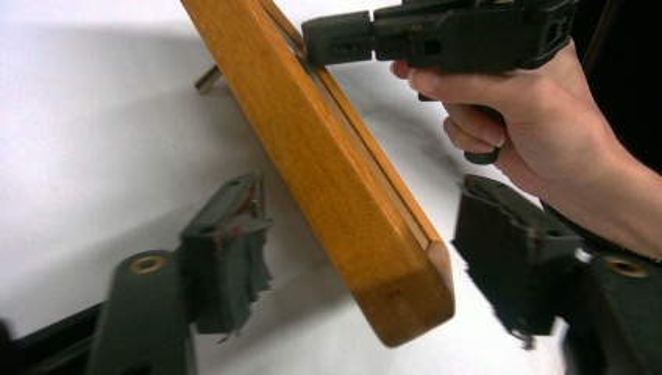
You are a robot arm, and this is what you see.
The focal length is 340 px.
### Of the thin back prop at column 206, row 77 and point column 402, row 161, which sits deeper in the scene?
point column 402, row 161

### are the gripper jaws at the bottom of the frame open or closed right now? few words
Open, jaws apart

### what is distance of point column 85, row 17 to the camera
Write numbers in words.
one hundred eighty-one millimetres

### For point column 631, row 208 and point column 550, row 296, how much farther from the camera is the first? Write numbers in words.
one hundred twenty-five millimetres

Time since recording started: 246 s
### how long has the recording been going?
246 s

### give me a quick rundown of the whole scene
A long orange-brown wooden piece with a groove along it sits at an angle over a white surface, with a thin peg sticking out behind it. A hand at the upper right holds a black mechanical tool up to it. Dark gripper jaws show at the lower left and right.

### Work out whether point column 417, row 332 or point column 408, row 28 is the more distant one.
point column 408, row 28

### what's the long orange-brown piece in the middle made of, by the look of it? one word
Wood

